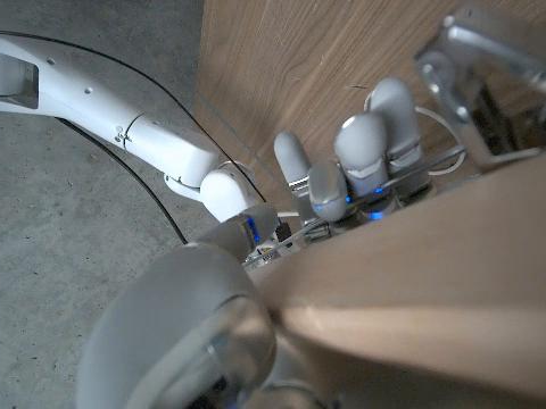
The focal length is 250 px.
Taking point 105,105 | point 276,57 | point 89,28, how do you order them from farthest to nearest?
point 89,28 → point 276,57 → point 105,105

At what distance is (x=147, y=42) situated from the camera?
0.910 metres

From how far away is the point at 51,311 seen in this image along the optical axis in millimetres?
681

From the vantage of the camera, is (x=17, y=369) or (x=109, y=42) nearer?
(x=17, y=369)

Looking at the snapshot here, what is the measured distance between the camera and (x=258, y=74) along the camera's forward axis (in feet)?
1.589

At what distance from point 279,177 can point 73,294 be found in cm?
58.9

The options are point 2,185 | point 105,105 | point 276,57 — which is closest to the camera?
point 105,105

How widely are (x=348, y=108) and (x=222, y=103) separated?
36.0cm

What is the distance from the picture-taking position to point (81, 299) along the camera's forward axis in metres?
0.706

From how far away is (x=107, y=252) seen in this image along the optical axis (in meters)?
0.748

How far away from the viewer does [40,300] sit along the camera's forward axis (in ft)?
2.227

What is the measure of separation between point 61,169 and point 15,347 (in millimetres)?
399

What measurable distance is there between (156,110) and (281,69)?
587mm

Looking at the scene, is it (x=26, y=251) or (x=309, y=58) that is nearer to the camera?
(x=309, y=58)

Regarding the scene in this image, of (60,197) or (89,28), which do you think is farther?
(89,28)

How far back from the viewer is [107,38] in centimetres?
87.1

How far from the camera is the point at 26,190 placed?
71.9cm

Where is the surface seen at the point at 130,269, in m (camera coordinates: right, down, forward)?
(-0.391, 0.169, 0.757)

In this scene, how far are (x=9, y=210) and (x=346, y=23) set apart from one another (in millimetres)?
851

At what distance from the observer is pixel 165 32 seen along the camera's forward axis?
0.938 m

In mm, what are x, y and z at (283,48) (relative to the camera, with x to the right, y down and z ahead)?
(20, -225, 404)

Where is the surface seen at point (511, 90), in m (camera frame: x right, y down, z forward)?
(0.243, -0.107, 0.232)

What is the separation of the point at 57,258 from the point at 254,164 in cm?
54.1
